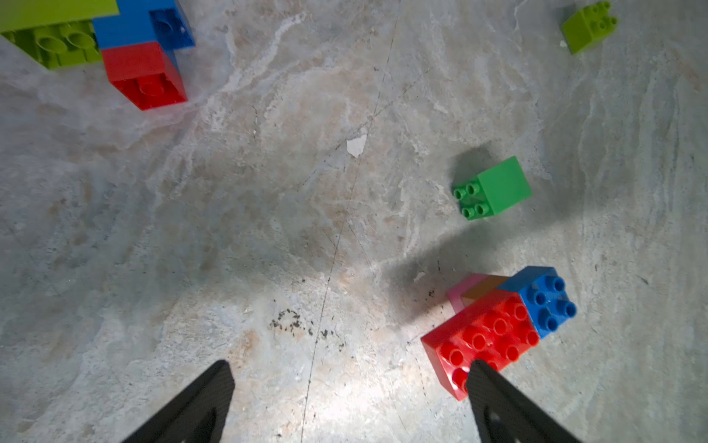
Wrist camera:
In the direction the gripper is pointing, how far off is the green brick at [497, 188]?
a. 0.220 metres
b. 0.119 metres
b.
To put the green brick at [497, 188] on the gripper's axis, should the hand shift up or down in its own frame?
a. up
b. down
a.
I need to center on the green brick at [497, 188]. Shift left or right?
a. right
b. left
a.
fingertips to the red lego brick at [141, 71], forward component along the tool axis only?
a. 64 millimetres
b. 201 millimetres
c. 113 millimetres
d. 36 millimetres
c.
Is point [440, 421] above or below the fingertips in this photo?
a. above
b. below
b.
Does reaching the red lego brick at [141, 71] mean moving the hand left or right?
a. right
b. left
b.
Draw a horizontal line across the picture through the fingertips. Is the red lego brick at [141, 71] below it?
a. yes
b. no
b.
